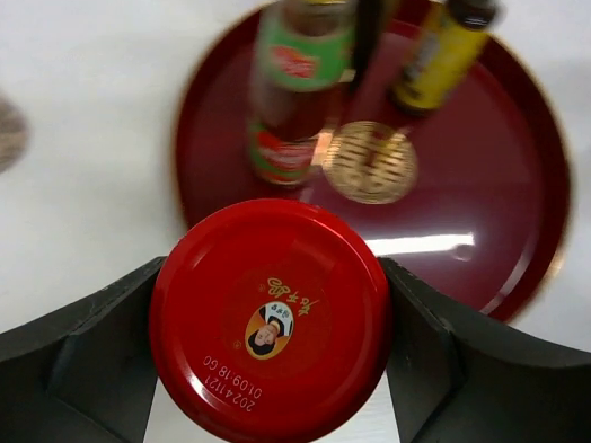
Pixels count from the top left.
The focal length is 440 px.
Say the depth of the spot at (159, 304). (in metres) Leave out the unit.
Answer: 0.115
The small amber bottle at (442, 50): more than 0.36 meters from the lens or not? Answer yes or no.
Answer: No
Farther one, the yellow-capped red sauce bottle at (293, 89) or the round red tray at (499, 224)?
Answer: round red tray
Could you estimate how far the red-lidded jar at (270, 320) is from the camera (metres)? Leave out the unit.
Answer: 0.116
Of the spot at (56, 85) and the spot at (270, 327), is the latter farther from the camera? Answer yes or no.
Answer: No
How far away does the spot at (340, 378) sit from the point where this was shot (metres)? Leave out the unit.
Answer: 0.113
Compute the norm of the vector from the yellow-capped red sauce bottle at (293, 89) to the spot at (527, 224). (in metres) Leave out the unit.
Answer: 0.233
